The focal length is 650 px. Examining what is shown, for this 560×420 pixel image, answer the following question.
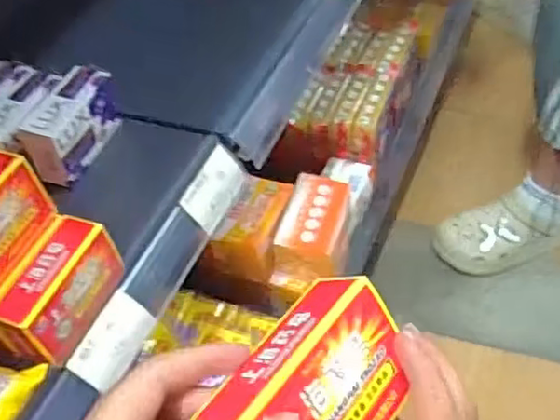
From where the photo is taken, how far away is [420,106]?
1.113m

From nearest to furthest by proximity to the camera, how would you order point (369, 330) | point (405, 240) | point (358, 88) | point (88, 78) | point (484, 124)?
point (369, 330) < point (88, 78) < point (358, 88) < point (405, 240) < point (484, 124)

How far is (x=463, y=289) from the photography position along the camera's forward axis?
98.3 centimetres

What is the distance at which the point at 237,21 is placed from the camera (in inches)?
33.05

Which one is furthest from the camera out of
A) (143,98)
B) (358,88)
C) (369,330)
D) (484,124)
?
(484,124)

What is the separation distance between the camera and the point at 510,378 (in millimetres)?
877

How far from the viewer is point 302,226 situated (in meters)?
0.778

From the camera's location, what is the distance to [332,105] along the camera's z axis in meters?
0.932

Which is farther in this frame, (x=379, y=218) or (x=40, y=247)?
(x=379, y=218)

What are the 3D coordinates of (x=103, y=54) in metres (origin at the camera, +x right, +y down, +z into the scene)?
(-0.218, -0.194, 0.824)

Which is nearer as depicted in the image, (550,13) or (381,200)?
(550,13)

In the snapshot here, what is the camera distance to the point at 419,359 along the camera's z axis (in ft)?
0.855

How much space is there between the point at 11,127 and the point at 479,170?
84.8cm

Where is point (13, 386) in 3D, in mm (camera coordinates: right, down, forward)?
(-177, 118, 453)

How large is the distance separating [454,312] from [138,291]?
22.92 inches

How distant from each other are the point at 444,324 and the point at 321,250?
1.010 feet

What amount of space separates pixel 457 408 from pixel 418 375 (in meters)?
0.023

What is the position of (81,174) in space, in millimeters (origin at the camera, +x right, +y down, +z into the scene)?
(-179, -33, 606)

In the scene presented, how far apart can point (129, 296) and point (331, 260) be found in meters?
0.295

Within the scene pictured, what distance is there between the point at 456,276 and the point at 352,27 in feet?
1.441

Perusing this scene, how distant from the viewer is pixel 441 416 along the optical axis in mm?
248

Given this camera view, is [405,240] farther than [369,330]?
Yes

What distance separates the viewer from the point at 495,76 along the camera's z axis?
52.48 inches
